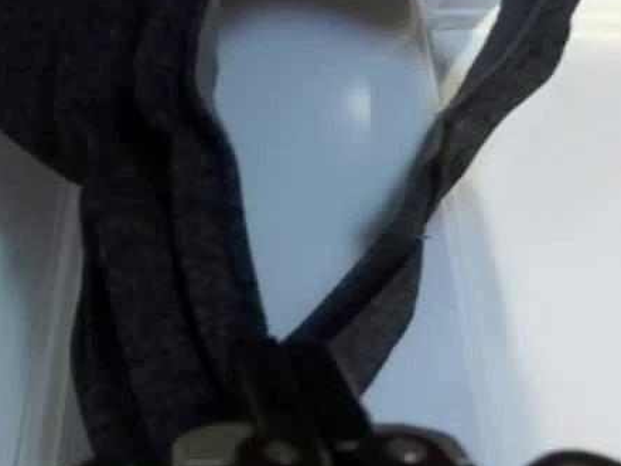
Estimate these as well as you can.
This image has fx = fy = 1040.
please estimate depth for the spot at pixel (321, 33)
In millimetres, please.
Roughly 366 mm.

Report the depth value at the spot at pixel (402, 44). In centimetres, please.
Roughly 36.7 cm.

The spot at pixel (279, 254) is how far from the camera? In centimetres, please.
Roughly 29.5 cm.

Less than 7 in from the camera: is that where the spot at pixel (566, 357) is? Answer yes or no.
No.

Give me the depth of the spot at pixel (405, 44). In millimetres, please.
Roughly 367 mm.

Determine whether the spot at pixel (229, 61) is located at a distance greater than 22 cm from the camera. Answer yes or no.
Yes.

